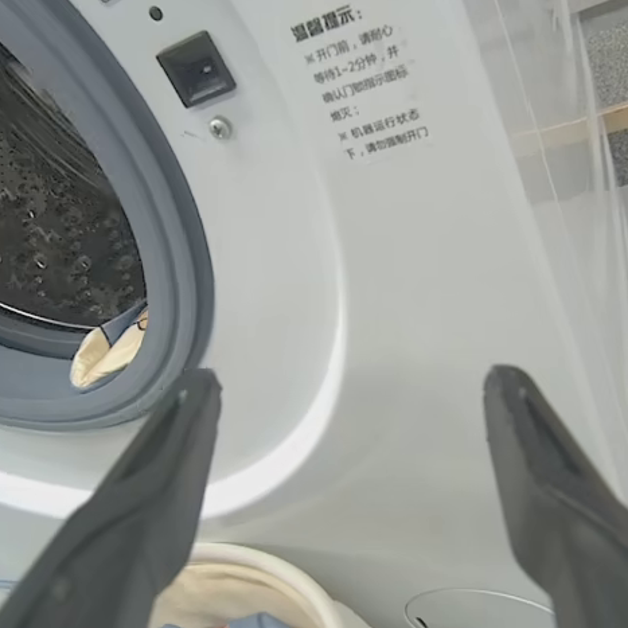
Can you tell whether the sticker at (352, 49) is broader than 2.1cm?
Yes.

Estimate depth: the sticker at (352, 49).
20.0cm.

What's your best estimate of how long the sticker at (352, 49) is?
4.9cm.

